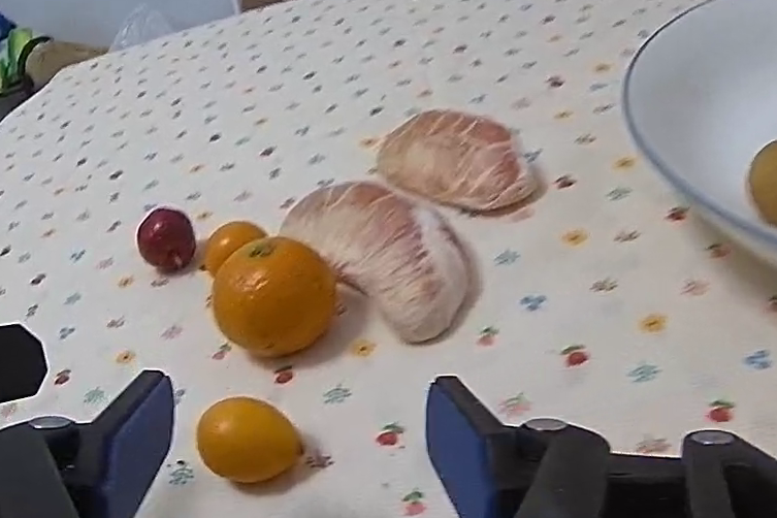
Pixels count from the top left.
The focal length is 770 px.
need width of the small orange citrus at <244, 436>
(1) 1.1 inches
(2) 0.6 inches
(1)
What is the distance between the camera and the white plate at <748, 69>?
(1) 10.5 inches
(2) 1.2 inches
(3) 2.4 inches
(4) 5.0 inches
(1)
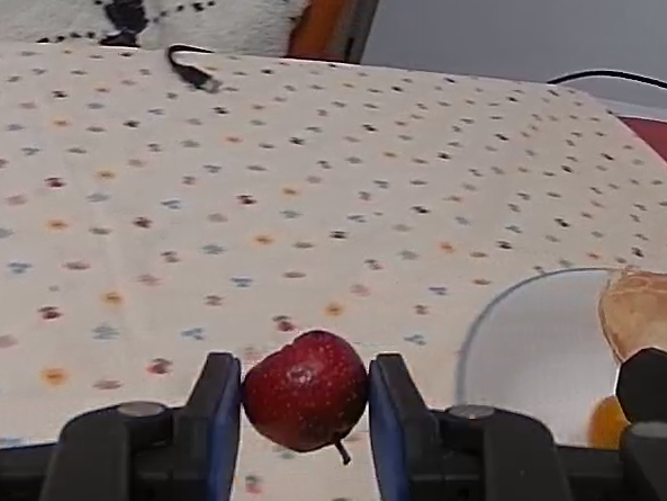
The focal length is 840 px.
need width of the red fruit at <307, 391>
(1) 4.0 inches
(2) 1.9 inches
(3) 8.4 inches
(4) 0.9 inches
(4)
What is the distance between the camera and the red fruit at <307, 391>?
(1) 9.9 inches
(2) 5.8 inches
(2)
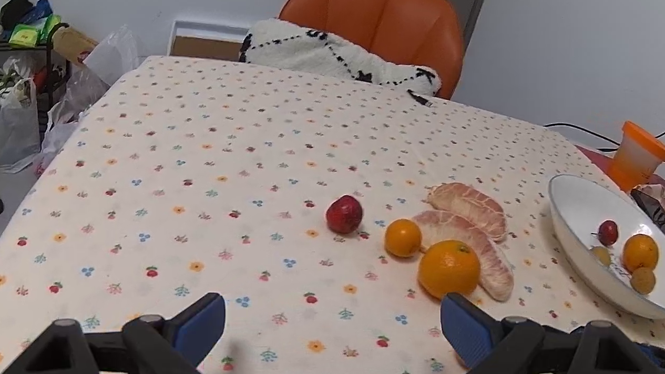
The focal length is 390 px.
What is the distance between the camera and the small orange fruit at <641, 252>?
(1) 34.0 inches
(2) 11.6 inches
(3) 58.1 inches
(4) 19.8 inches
(2)
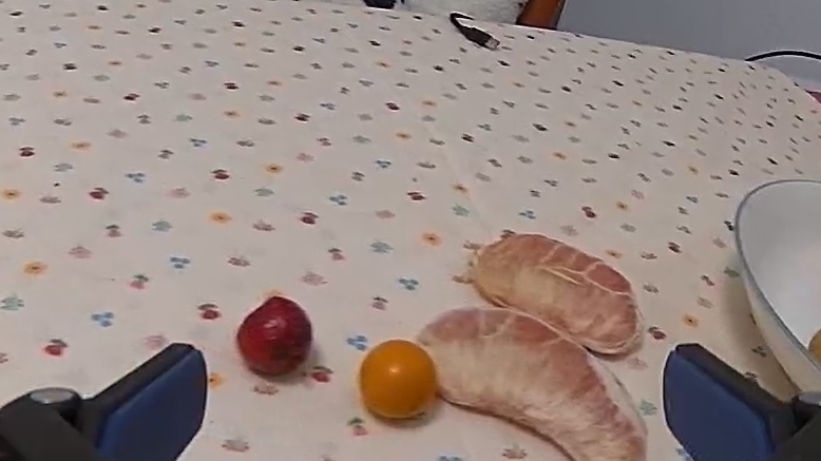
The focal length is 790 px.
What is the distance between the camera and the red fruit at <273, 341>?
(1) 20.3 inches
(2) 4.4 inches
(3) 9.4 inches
(3)
